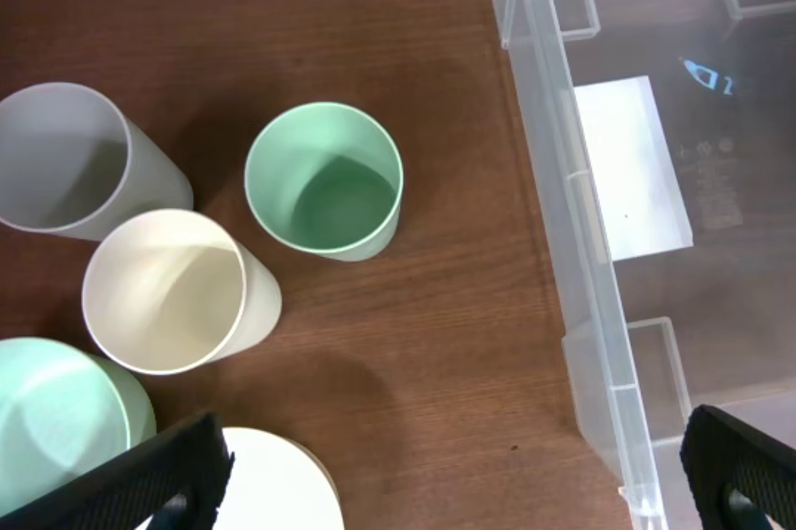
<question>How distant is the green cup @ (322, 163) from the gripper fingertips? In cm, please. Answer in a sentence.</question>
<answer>The Euclidean distance from the gripper fingertips to the green cup @ (322, 163) is 23.2 cm.</answer>
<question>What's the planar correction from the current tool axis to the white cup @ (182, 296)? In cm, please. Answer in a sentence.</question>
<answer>The in-plane displacement from the gripper axis to the white cup @ (182, 296) amounts to 16.7 cm to the left and 7.0 cm down.</answer>
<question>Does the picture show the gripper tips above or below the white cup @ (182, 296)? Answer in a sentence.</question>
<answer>The gripper tips appear below the white cup @ (182, 296) in the picture.</answer>
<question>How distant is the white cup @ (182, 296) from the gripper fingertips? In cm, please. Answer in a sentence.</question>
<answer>The Euclidean distance from the gripper fingertips to the white cup @ (182, 296) is 25.4 cm.</answer>
